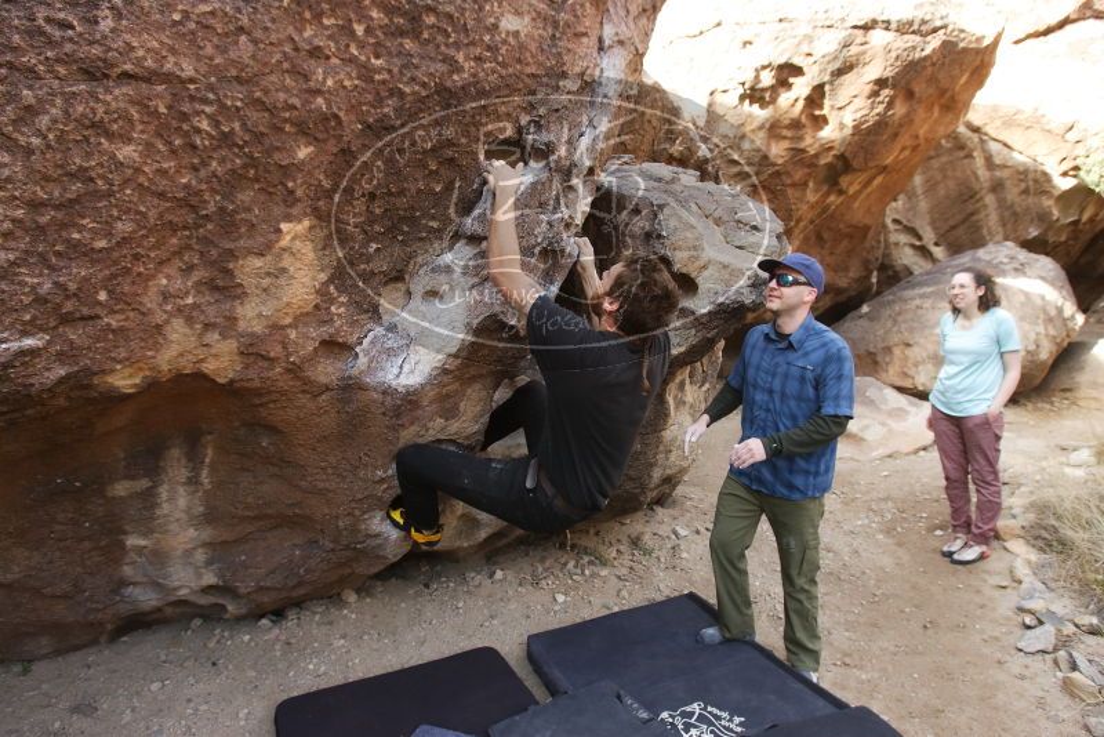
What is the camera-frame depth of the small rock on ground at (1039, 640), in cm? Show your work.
Edges: (1016, 642), (1057, 642)
Real size across the line of sight: about 18.6 cm
Size in the image = 1057 - 1016 = 41 px
Focal length: about 770 px
Distance = focal length * real size / size in the image = 770 * 18.6 / 41 = 349.3 cm
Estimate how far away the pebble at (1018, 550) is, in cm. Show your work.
Edges: (1002, 542), (1038, 558)
Real size across the line of sight: about 22.1 cm
Size in the image = sqrt((1038 - 1002)^2 + (558 - 542)^2) = 39 px
Distance = focal length * real size / size in the image = 770 * 22.1 / 39 = 436.3 cm
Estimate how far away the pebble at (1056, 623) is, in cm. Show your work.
Edges: (1031, 611), (1073, 631)
Real size across the line of sight: about 21.9 cm
Size in the image = sqrt((1073 - 1031)^2 + (631 - 611)^2) = 47 px
Distance = focal length * real size / size in the image = 770 * 21.9 / 47 = 358.8 cm
